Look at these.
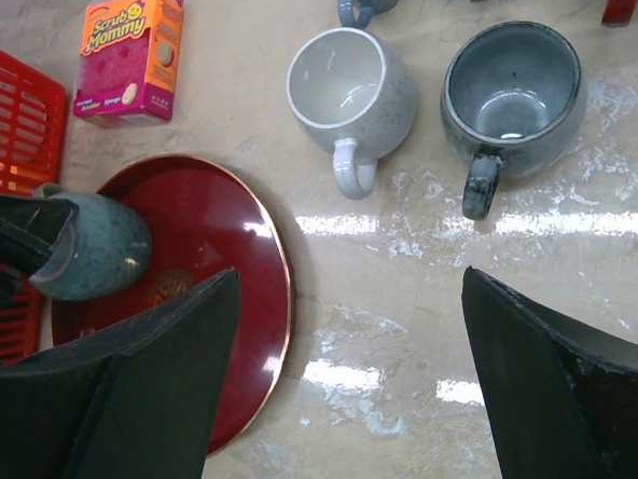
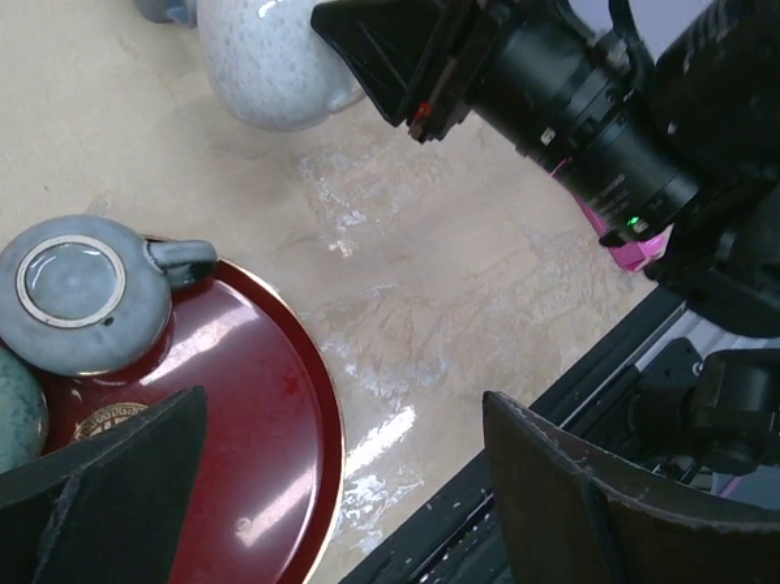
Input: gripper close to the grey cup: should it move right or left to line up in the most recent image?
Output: left
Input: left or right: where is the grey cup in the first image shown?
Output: right
